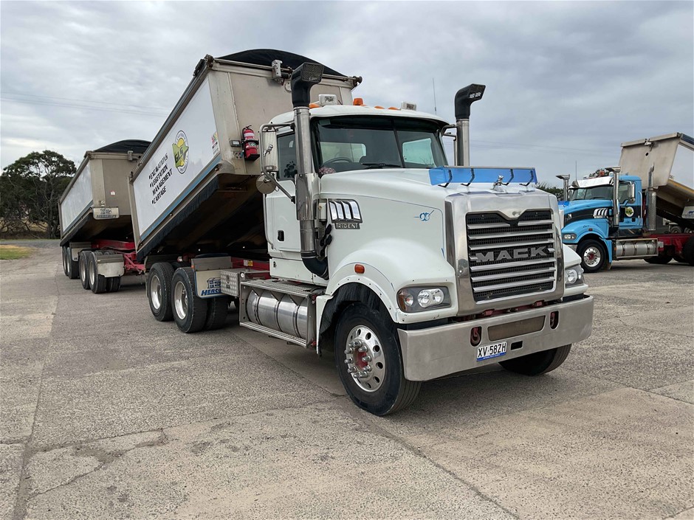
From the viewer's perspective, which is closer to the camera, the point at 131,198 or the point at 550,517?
the point at 550,517

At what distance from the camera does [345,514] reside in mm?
3064

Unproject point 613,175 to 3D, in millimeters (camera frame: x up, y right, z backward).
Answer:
(2336, 7387, -15234)

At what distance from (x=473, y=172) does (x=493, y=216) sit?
0.46 meters

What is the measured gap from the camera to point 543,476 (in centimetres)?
344

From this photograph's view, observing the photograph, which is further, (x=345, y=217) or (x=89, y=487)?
(x=345, y=217)

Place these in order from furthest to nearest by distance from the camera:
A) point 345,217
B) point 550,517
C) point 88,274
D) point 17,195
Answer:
point 17,195
point 88,274
point 345,217
point 550,517

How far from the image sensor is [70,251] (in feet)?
55.9

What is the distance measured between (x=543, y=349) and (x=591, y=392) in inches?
32.0

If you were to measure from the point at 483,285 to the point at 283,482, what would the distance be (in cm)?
211

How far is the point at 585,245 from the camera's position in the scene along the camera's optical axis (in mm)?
15133

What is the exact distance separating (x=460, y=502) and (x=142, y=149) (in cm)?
1311

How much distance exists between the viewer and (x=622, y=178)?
50.6ft

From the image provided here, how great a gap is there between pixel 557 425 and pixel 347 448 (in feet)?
5.49

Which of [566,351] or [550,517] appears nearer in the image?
[550,517]

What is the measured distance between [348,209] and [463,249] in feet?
4.31

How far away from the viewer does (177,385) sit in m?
5.60

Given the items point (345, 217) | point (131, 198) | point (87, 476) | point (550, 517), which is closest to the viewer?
point (550, 517)

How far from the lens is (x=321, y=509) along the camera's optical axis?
312cm

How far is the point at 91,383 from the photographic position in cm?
571

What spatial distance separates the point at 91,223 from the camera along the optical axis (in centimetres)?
1418

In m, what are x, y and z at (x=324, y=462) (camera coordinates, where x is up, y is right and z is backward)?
(-1.38, -0.15, -3.72)

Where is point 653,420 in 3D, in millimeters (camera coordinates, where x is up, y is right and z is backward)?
(-1274, 2438, -4363)
